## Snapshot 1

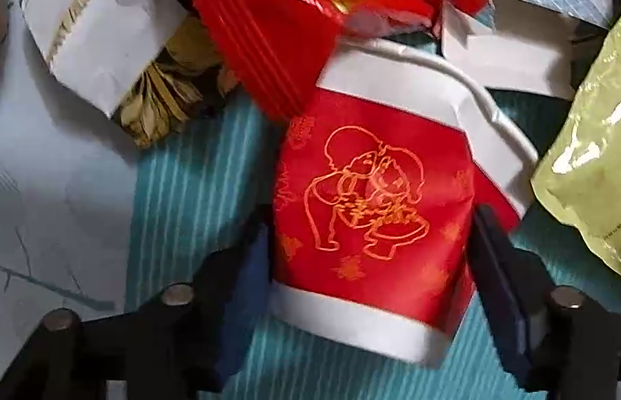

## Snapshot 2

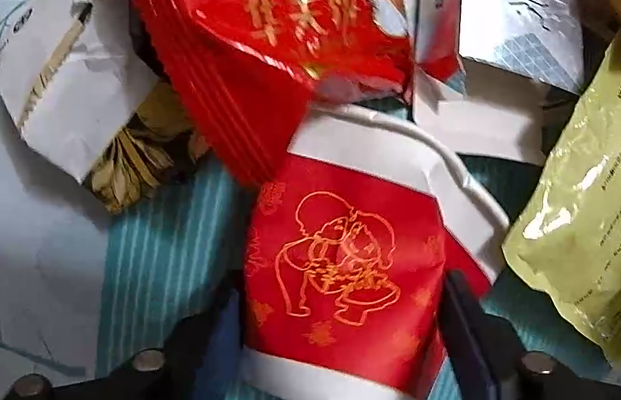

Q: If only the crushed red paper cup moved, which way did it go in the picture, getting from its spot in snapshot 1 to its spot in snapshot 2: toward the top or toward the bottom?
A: toward the bottom
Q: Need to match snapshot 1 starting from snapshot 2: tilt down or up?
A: down
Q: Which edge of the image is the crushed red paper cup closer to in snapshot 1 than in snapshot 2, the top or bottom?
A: top
